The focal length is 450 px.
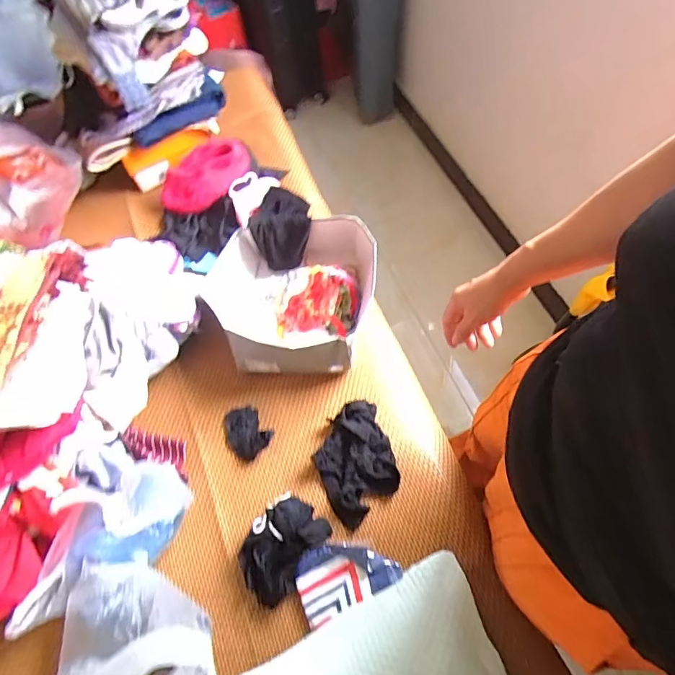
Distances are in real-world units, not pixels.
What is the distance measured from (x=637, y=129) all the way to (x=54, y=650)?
2.211 m

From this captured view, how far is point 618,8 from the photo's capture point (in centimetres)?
135.4

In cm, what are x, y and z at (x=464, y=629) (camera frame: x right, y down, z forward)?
(15.7, 35.9, 55.0)

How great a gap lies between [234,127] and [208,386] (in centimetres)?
78.0

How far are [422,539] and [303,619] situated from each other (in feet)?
0.710

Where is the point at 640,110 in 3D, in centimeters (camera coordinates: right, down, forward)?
(109.3, -81.9, 161.4)

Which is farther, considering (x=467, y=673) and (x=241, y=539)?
(x=241, y=539)

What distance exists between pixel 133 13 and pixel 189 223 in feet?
1.438

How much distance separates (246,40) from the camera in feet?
6.414

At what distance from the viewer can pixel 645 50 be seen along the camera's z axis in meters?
1.455

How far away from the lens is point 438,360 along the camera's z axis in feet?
4.786

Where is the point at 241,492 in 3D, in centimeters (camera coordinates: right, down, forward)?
(-16.4, 26.7, 76.9)

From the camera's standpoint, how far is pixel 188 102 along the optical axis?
107.1cm

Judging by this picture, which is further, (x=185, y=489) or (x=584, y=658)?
(x=185, y=489)

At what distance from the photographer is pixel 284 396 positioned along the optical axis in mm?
838

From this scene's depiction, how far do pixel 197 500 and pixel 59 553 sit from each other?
208 mm

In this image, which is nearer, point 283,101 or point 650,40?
point 650,40

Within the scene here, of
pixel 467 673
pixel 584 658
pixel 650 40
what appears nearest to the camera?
pixel 584 658

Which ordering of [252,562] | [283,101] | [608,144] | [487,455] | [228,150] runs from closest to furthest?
[252,562], [487,455], [228,150], [608,144], [283,101]

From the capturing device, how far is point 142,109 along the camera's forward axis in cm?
102.6

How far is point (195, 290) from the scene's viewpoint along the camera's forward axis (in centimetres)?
93.7

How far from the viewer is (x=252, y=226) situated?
2.892 ft

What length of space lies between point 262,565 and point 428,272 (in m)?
1.148
